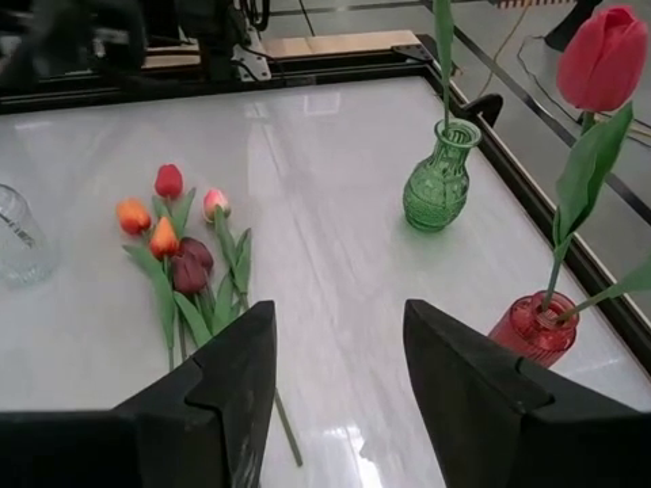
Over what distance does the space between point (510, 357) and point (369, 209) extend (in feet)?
1.676

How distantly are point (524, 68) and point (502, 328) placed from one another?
2.829m

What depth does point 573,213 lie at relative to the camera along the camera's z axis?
0.265 m

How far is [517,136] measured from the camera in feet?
7.414

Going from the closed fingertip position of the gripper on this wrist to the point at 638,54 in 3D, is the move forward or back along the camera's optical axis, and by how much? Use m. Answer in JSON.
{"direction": "forward", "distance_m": 0.082}

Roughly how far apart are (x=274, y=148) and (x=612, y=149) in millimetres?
475

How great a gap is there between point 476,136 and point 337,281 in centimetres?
21.8

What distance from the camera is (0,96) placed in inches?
25.65

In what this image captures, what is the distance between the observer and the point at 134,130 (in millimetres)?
650

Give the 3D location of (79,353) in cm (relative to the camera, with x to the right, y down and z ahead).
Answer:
(-24.7, 11.0, 42.1)

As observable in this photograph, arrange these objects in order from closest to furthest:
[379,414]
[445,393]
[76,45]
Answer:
1. [445,393]
2. [76,45]
3. [379,414]

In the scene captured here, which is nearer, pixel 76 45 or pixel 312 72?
pixel 76 45

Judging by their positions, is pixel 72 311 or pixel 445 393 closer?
pixel 445 393

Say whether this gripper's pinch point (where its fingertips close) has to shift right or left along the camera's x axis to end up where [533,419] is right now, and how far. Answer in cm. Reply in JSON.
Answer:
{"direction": "right", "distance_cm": 2.3}

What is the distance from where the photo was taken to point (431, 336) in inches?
3.40

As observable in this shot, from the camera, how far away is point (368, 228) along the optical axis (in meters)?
0.560

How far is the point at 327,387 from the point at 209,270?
0.180 m

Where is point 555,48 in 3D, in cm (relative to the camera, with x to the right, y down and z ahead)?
(149.1, -127.6, 292.4)

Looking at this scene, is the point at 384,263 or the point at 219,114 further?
the point at 219,114

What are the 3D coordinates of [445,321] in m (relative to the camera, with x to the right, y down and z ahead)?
(0.025, 0.016, 0.092)

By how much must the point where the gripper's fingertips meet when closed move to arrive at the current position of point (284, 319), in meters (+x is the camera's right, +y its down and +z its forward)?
(-0.049, 0.061, 0.357)

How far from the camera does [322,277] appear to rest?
1.661 feet

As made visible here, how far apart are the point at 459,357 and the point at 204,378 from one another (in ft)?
0.140

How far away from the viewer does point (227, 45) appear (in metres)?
0.684

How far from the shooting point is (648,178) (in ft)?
6.985

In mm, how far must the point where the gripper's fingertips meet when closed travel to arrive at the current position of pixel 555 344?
299

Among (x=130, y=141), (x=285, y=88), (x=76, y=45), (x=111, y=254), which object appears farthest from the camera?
(x=285, y=88)
